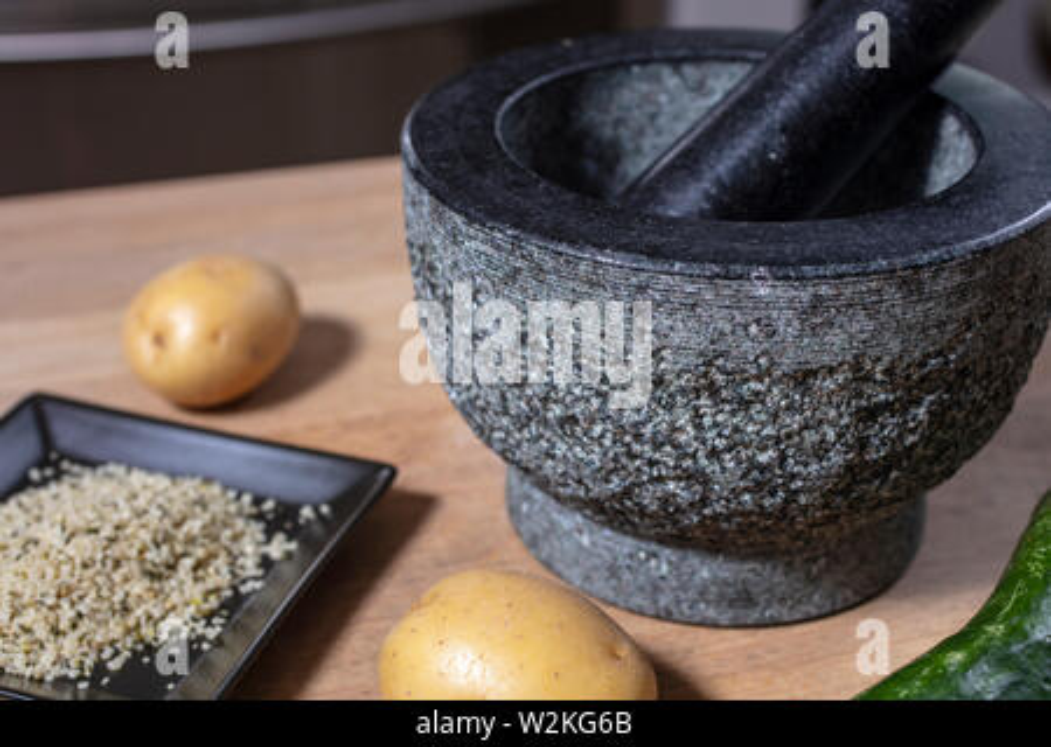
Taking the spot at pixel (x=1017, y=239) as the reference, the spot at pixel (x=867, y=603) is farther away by 0.073 metres.
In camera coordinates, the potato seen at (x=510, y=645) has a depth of 0.442 metres.
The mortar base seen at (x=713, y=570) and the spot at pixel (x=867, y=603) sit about 0.045 metres from each other.
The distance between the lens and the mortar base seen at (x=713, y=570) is 0.497 metres.
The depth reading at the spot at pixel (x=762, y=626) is 0.504 metres.
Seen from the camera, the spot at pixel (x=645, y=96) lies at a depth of 0.560 metres.
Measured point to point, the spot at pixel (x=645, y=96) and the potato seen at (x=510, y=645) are 0.186 metres apart.
